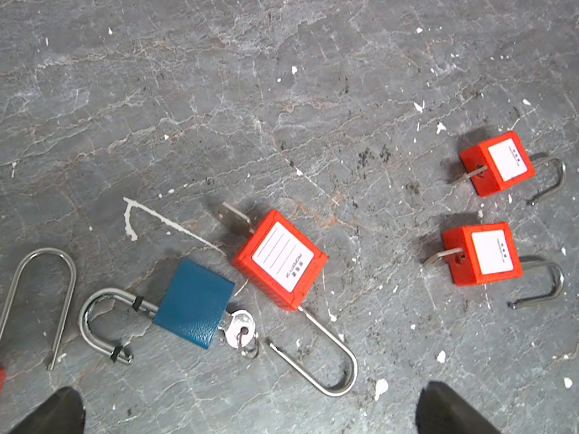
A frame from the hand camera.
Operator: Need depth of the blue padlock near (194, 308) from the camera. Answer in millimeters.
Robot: 202 millimeters.
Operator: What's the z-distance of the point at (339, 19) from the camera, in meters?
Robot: 0.310 meters.
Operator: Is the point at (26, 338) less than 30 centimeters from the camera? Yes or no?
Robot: Yes.
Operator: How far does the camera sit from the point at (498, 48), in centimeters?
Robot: 37.5 centimeters.
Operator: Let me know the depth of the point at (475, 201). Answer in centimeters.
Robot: 31.7 centimeters.
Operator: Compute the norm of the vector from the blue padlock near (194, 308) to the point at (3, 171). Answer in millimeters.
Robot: 130 millimeters.
